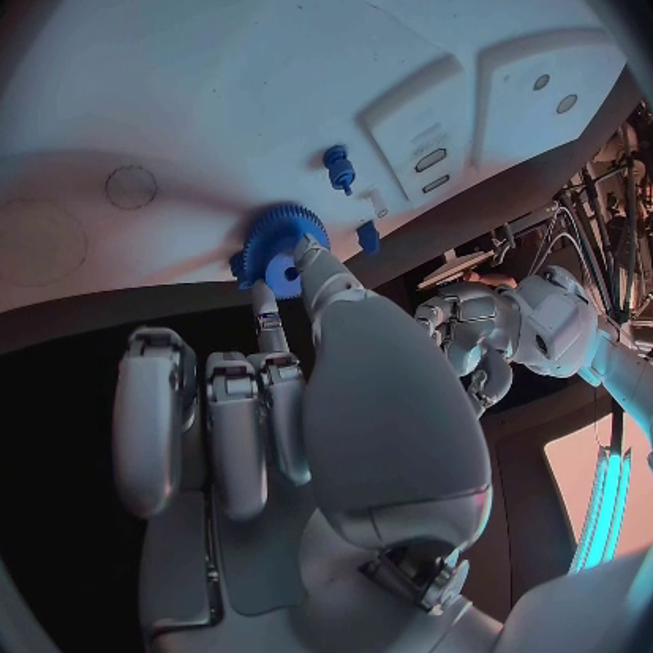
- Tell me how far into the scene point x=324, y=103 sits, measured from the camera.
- 7.1 centimeters
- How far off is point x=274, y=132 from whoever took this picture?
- 7.5 centimeters
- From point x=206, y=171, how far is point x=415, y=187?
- 14.4 centimeters
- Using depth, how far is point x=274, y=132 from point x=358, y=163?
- 5.8 centimeters
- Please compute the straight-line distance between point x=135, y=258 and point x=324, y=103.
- 12.4 centimeters
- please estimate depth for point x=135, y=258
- 9.5 centimeters
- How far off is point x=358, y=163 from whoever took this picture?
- 11.5 centimeters
